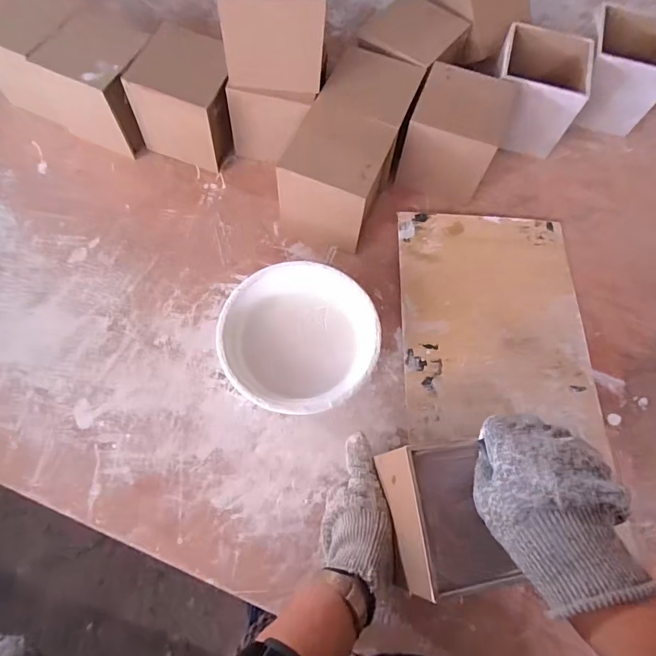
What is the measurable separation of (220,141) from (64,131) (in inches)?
9.59

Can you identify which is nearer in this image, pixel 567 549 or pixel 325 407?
pixel 567 549

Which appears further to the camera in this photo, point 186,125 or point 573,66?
point 573,66

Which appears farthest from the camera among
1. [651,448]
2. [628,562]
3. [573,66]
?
[573,66]

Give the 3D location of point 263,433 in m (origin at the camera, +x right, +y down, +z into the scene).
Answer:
(-0.073, 0.118, 0.471)

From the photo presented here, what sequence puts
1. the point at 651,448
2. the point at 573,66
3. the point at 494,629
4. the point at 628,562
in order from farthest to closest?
the point at 573,66 → the point at 651,448 → the point at 494,629 → the point at 628,562

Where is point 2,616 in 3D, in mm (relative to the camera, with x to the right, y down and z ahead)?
(-803, 711, 1034)

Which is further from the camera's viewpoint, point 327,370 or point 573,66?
point 573,66

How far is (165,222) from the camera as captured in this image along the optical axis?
1.832ft

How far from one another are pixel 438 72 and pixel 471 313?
31.3 centimetres

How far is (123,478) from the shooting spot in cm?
44.7

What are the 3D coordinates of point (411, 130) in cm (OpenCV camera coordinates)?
(10.2, -24.2, 51.4)

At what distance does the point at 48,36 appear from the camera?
540 mm

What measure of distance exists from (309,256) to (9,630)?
1.20 meters

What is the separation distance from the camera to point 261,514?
17.33 inches

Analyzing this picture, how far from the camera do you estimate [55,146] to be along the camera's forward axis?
59.5 centimetres

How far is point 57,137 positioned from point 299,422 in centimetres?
53.3

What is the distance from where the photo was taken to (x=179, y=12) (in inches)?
28.58

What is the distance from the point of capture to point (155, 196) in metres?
0.57

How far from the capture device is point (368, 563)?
344 millimetres

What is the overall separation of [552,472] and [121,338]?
1.518ft

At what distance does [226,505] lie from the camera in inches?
17.45

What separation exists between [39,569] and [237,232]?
3.527 ft
